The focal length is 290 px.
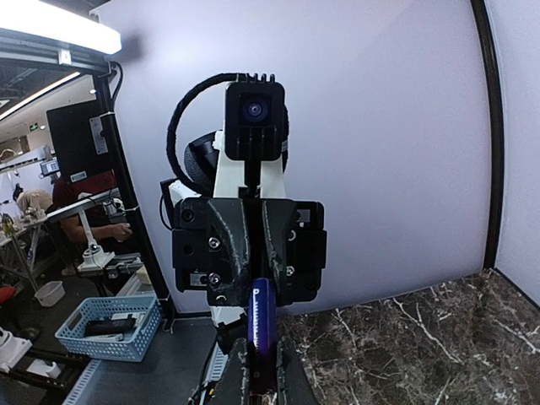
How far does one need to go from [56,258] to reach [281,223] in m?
3.906

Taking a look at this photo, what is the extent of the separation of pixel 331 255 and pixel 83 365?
757 millimetres

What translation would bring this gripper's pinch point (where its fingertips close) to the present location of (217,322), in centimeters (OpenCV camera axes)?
(-8.7, 18.0, 43.0)

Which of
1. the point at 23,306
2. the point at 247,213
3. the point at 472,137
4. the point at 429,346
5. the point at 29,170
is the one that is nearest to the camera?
the point at 247,213

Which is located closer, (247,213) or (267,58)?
(247,213)

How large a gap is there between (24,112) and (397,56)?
570.6cm

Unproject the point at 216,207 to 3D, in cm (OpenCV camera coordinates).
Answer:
(-2.5, 0.3, 15.7)

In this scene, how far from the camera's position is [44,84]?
3364 mm

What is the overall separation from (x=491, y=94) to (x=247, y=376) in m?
0.880

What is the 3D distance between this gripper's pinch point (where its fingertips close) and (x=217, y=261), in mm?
79

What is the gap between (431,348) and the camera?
0.504 metres

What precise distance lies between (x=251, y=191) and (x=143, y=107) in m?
0.576

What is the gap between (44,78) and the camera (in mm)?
3331

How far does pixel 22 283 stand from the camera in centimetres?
243.4

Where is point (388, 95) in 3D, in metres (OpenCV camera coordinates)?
(0.301, -0.256, 0.612)

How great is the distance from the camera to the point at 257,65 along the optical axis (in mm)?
605

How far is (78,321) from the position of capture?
2.391 feet

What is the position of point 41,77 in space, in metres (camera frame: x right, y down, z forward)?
(-3.455, -1.973, 3.319)

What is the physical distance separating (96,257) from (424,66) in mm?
1444

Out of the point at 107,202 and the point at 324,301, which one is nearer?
the point at 324,301

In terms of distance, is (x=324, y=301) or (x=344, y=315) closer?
(x=344, y=315)

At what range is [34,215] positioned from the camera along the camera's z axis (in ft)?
8.599

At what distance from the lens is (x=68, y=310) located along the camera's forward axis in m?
2.134

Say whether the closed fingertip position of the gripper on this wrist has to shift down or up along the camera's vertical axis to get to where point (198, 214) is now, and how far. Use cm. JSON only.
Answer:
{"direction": "up", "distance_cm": 4.5}

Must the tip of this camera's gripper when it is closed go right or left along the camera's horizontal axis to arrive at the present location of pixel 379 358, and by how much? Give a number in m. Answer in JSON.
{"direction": "right", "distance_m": 0.253}

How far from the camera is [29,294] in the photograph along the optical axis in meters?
2.405

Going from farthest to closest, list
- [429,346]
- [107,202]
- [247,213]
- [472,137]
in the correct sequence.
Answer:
[107,202] → [472,137] → [429,346] → [247,213]
